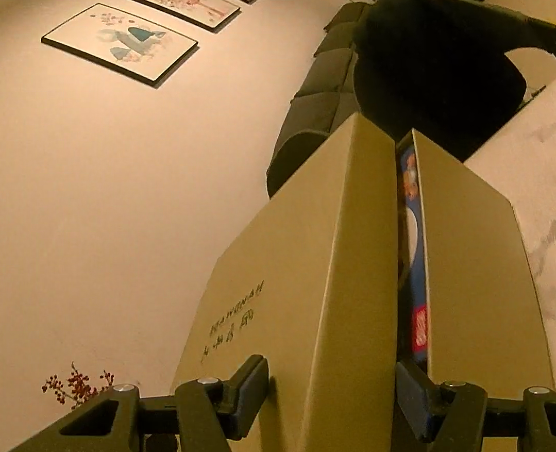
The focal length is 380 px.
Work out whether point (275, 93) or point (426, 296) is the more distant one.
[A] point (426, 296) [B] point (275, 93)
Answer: [B]
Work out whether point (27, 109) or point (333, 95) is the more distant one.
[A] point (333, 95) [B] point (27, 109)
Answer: [A]
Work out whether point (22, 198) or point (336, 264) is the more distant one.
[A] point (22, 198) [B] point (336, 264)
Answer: [A]
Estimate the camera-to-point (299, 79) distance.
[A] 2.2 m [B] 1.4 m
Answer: [A]
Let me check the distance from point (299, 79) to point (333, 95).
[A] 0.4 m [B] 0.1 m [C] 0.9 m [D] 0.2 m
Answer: [A]
